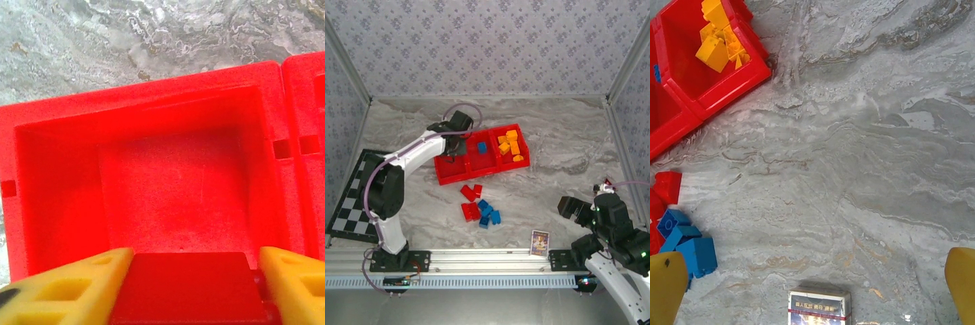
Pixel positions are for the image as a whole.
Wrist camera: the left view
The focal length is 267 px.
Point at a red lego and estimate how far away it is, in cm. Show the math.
Pixel: (188, 287)
Opposite edges: (121, 288), (257, 288)
Apparent size = 257 - 121 = 136 px
Physical size: about 4.0 cm
Distance = focal length * physical size / apparent size = 267 * 4.0 / 136 = 7.9 cm
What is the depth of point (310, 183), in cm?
9.8
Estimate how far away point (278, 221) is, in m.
0.105
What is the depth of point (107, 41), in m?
0.188
